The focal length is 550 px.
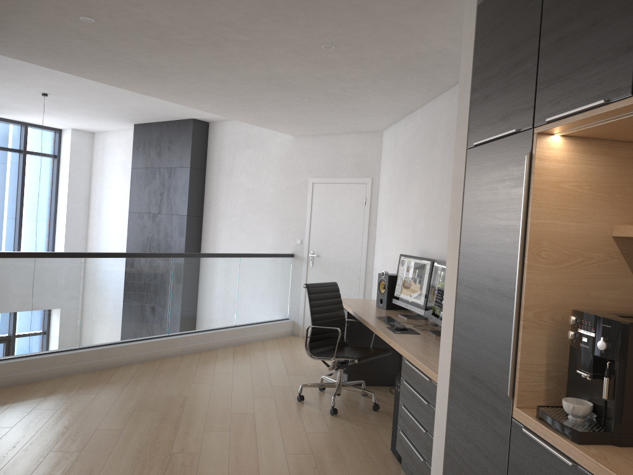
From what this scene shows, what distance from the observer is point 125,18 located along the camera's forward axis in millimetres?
3441

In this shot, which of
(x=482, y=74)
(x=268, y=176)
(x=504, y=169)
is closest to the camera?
(x=504, y=169)

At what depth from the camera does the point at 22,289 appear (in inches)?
182

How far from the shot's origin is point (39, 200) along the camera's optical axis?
10.2 metres

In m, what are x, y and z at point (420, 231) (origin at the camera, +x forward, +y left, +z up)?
(5.08, -0.96, 0.06)

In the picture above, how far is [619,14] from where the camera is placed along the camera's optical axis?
1.61m

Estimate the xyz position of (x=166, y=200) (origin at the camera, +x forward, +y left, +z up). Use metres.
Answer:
(8.63, 2.36, 0.58)

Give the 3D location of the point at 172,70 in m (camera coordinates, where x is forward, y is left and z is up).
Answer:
(4.57, 1.20, 1.39)

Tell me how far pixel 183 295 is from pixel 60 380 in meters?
1.59

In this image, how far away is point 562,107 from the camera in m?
1.87

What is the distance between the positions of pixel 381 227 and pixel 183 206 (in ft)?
11.1

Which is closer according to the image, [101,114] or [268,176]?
[268,176]

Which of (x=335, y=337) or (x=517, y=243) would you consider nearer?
(x=517, y=243)

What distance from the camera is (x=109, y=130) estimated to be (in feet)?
33.0

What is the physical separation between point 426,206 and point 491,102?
8.44ft

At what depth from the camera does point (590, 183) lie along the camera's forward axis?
2065 mm

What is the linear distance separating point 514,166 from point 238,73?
295 centimetres

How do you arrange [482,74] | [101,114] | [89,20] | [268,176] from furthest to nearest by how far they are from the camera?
[101,114] → [268,176] → [89,20] → [482,74]

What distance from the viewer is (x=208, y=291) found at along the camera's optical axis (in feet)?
20.6

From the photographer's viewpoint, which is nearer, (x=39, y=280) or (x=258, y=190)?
(x=39, y=280)

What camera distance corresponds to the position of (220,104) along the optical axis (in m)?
5.77

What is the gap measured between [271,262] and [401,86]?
3.26 m

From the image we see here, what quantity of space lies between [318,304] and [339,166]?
2814 mm
